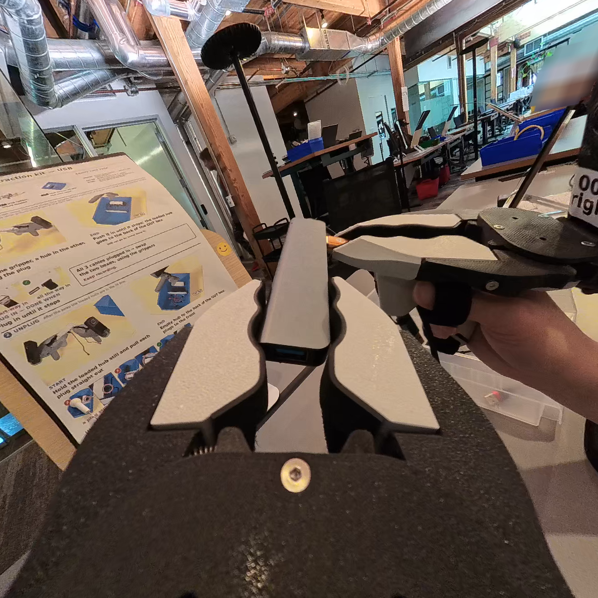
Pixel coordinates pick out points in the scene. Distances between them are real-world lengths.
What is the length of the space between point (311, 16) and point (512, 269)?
6456 millimetres

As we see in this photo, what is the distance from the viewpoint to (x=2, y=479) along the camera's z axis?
168.7 centimetres

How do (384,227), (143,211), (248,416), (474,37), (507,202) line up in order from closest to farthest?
(248,416) → (384,227) → (143,211) → (507,202) → (474,37)

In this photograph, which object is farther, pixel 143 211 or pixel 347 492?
pixel 143 211

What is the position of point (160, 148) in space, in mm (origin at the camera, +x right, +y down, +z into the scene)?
(-2015, -2182, 3643)

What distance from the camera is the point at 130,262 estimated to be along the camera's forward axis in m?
0.37

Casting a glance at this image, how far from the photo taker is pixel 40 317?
0.997 ft

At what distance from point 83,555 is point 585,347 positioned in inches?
9.15

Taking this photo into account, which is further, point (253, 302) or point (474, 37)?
point (474, 37)

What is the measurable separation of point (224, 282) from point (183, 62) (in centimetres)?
311.1

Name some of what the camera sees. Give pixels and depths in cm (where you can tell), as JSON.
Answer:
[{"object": "clear plastic bin", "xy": [505, 398]}, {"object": "grey USB hub", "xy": [299, 281], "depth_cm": 12.4}, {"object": "instruction poster", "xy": [90, 268], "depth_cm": 34.1}, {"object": "orange plug", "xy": [334, 240], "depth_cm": 17.6}]

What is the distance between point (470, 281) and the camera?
13.7 cm

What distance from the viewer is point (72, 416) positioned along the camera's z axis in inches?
11.86

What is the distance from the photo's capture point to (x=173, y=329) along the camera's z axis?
378 millimetres

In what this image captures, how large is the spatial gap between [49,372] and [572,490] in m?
0.58

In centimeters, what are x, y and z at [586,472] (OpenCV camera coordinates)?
(30.1, 18.1, 26.2)

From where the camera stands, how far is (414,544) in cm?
4.1

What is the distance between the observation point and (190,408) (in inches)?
2.56
